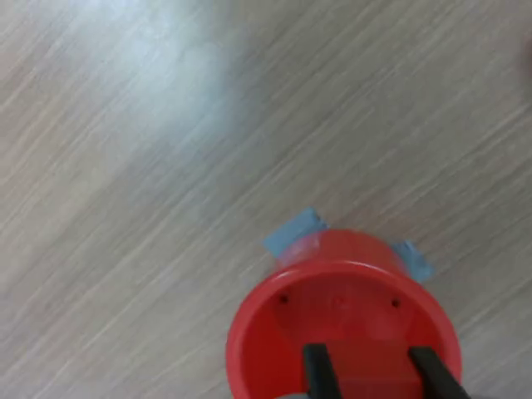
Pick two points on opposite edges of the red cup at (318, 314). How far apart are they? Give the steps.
True size: about 8.3 cm
Endpoints: (236, 314), (445, 314)
Size in pixels = 445 - 236 = 209 px
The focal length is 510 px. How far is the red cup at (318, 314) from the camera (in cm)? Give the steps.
Depth = focal length * true size / size in pixels = 510 * 8.3 / 209 = 20.3 cm
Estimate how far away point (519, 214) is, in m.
0.257
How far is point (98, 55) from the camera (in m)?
0.268
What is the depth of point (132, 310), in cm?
30.1
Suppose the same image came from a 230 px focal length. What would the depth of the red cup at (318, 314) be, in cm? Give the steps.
Depth = focal length * true size / size in pixels = 230 * 8.3 / 209 = 9.1 cm
